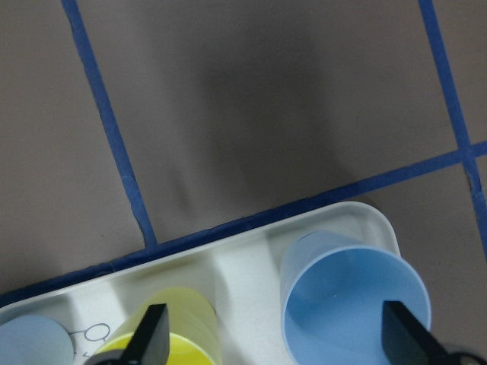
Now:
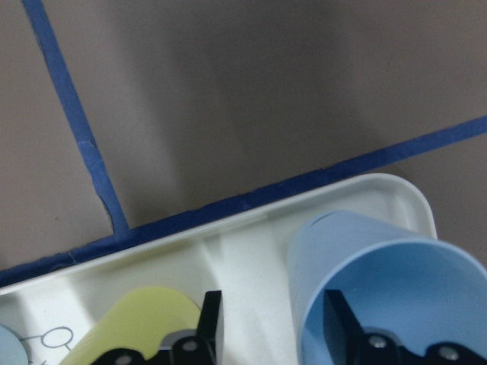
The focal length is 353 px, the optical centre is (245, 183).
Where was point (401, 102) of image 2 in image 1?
[368, 146]
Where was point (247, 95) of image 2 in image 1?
[250, 142]
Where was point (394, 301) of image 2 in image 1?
[364, 301]
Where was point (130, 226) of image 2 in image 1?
[158, 242]
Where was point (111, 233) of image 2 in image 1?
[143, 248]
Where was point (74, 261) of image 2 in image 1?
[114, 269]
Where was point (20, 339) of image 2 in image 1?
[69, 333]
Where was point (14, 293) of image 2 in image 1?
[65, 294]
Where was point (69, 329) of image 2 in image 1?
[107, 325]
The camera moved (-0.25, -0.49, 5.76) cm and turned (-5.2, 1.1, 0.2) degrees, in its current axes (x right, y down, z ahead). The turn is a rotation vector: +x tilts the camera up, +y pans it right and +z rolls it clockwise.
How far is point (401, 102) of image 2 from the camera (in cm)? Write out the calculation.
Match in image 1: (368, 146)
Lens distortion: small
With the camera's turn undone = (368, 146) rotated by (5.2, -1.1, -0.2) degrees = (362, 113)
Shift in x = 362 - 401 = -39 px
Pixels from centre = 362 - 245 = 117 px
Depth = (focal length × move right - pixels from centre × move ahead) / shift = (353 × (-0.25) - 117 × 5.76) / (-39) = (-88.25 - 673.92) / (-39) = -762.17 / (-39) = 19.5 cm
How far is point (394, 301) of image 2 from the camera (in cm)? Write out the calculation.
Match in image 1: (364, 301)
Lens distortion: small
With the camera's turn undone = (364, 301) rotated by (5.2, -1.1, -0.2) degrees = (354, 265)
Shift in x = 354 - 394 = -40 px
Pixels from centre = 354 - 245 = 109 px
Depth = (focal length × move right - pixels from centre × move ahead) / shift = (353 × (-0.25) - 109 × 5.76) / (-40) = (-88.25 - 627.84) / (-40) = -716.09 / (-40) = 17.9 cm
